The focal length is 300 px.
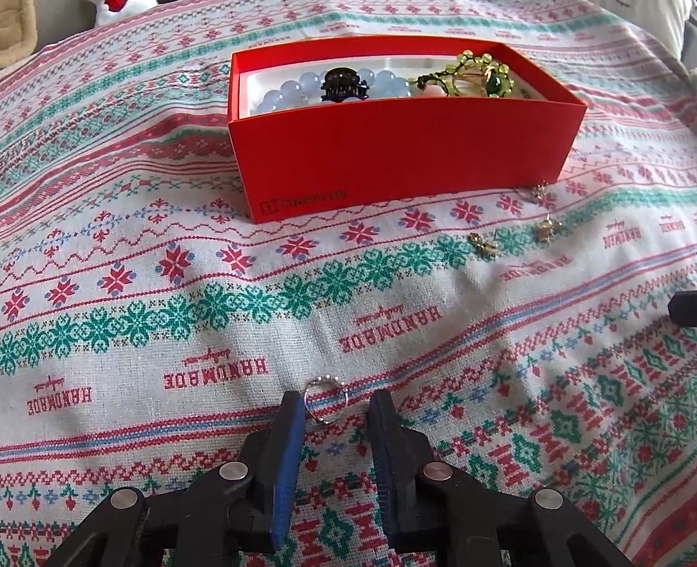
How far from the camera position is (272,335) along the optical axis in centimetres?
13.1

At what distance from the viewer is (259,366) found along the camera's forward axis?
0.124 metres

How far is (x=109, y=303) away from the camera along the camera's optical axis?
0.409 ft

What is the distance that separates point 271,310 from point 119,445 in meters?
0.080

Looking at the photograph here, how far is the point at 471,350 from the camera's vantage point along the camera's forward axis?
0.416 feet

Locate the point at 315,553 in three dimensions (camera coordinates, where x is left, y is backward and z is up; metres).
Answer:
(0.010, -0.084, -0.080)

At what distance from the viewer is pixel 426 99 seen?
5.21 inches

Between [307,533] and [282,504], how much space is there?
0.033m

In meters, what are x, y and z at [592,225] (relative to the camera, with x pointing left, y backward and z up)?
(-0.132, -0.160, 0.033)

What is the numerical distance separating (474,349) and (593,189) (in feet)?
0.483

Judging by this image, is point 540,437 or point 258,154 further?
point 258,154

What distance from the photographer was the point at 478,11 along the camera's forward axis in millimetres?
346

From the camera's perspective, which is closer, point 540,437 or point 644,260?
point 540,437

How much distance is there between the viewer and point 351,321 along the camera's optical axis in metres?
0.138

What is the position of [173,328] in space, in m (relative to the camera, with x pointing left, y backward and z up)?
(0.067, -0.126, -0.017)

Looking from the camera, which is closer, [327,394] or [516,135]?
[327,394]

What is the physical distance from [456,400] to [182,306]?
0.359 feet

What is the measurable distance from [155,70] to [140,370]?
0.314 m

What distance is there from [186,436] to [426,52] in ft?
0.804

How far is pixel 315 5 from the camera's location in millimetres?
310

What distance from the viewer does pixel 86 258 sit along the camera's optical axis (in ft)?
0.438

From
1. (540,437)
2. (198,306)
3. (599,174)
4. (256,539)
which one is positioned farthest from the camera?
(599,174)

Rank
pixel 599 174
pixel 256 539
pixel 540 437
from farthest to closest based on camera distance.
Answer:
pixel 599 174, pixel 540 437, pixel 256 539
